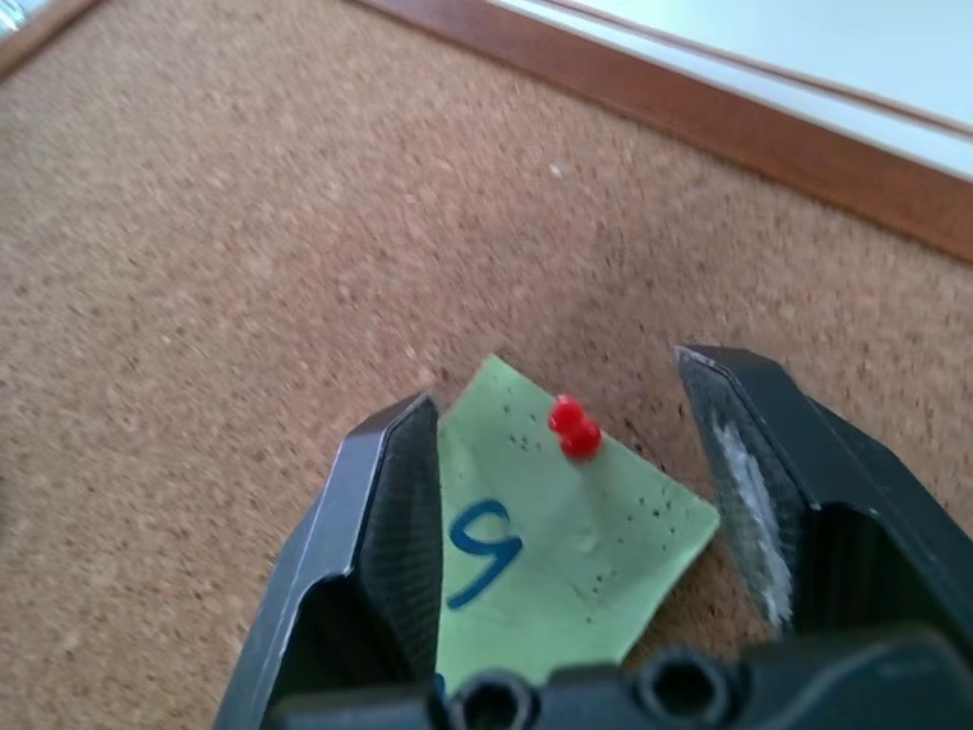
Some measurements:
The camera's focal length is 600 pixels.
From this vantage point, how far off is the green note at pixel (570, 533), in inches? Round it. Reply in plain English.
Relative to the camera, the green note at pixel (570, 533) sits at a depth of 5 inches.
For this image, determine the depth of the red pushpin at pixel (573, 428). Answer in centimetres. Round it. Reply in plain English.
The camera sees the red pushpin at pixel (573, 428) at a depth of 11 centimetres.
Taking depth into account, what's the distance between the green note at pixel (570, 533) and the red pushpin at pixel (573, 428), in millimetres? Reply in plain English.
The direct distance between the green note at pixel (570, 533) and the red pushpin at pixel (573, 428) works out to 20 millimetres.
